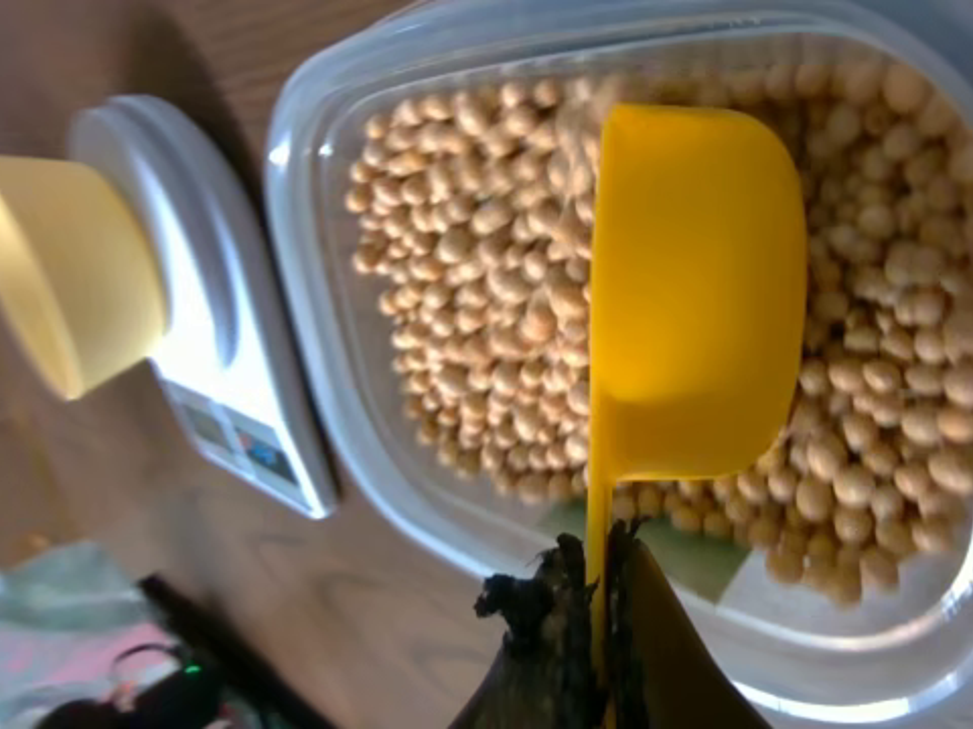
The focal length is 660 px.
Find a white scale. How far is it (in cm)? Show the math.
Location: (226, 363)
Opposite edges: (126, 95), (291, 507)
Apparent span = √((291 - 126)² + (507 - 95)²) = 444 px
Physical span ≈ 22.4 cm
Depth = focal length · physical span / apparent span = 660 · 22.4 / 444 = 33.3 cm
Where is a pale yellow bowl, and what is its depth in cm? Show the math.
Location: (49, 223)
Opposite edges: (15, 158), (121, 370)
Apparent span = √((121 - 15)² + (370 - 158)²) = 237 px
Physical span ≈ 9.9 cm
Depth = focal length · physical span / apparent span = 660 · 9.9 / 237 = 27.6 cm
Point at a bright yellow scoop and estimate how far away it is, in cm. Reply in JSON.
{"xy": [698, 233], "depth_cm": 9.7}
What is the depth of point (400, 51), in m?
0.119
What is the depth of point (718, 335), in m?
0.098
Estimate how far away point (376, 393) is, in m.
0.175
